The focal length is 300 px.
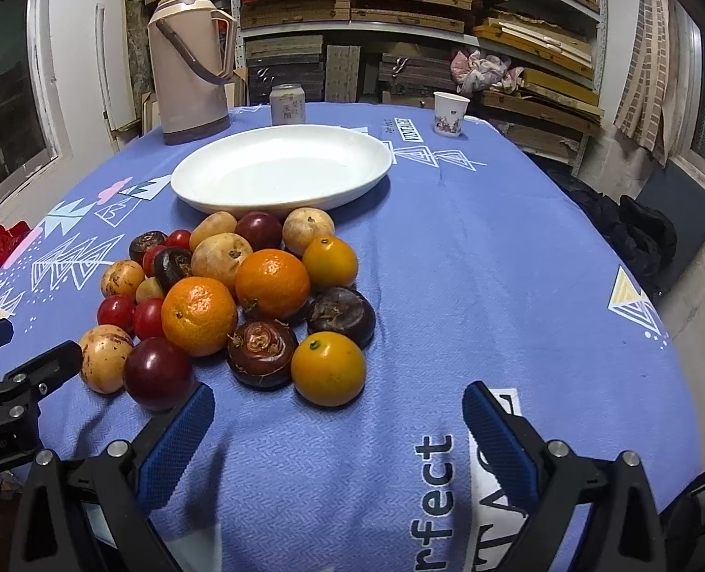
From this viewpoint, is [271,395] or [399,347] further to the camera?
[399,347]

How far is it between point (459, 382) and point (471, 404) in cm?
6.3

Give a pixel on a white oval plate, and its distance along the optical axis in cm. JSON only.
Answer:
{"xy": [283, 169], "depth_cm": 35.7}

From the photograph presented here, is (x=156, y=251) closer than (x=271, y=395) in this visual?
No

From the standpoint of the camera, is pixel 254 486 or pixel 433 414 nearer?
pixel 254 486

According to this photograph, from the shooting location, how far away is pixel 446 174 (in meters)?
0.38

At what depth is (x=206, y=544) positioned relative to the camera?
0.284 ft

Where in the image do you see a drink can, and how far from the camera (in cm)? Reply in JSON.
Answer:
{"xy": [287, 104], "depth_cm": 46.8}

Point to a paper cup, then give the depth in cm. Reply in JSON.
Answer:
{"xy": [449, 113], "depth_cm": 49.7}

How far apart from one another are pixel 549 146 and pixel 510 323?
158.6 cm

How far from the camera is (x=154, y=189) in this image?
0.35 metres

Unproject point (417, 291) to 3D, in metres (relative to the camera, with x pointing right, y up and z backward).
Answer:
(0.047, -0.004, -0.217)

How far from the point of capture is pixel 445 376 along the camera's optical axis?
0.542 feet

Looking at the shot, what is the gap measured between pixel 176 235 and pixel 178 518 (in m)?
0.21

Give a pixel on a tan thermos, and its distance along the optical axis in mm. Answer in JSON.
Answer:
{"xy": [190, 61], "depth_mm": 390}

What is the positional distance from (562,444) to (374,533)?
0.09m

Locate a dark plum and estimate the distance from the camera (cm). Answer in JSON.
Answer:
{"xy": [159, 373], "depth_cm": 12.4}

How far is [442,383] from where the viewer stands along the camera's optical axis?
16.2 centimetres

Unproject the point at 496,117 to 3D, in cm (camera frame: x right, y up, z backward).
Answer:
(71.0, 83.3, -119.5)

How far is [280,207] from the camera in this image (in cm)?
23.7

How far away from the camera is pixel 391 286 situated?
22.0cm

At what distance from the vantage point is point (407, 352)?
0.581 feet
